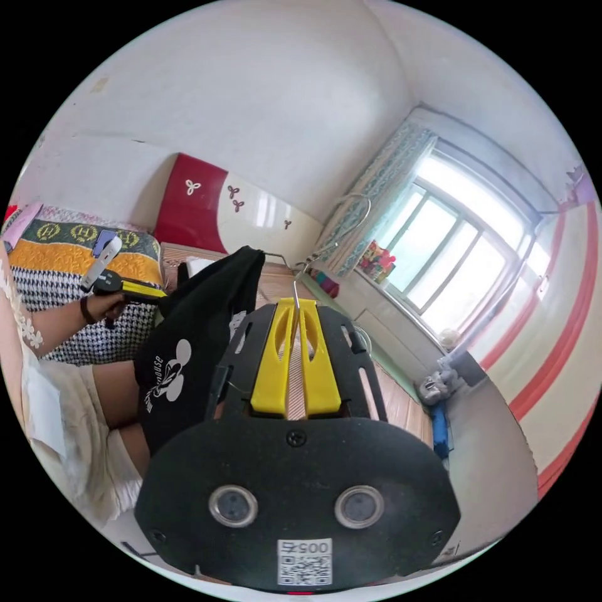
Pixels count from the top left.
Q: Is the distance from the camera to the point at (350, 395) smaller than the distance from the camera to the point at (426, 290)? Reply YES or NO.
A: YES
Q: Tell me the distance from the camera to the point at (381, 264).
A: It's roughly 2.08 meters from the lens.
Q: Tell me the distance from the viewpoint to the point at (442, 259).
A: The point at (442, 259) sits about 1.79 meters away.
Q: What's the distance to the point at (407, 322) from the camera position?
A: Around 1.85 meters.
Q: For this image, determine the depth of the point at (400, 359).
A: Somewhere near 1.87 meters.
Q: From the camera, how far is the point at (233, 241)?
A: Its depth is about 1.33 meters.
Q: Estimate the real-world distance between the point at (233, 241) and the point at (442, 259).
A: 2.40 meters
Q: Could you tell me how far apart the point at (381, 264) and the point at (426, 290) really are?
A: The distance is about 0.68 meters.
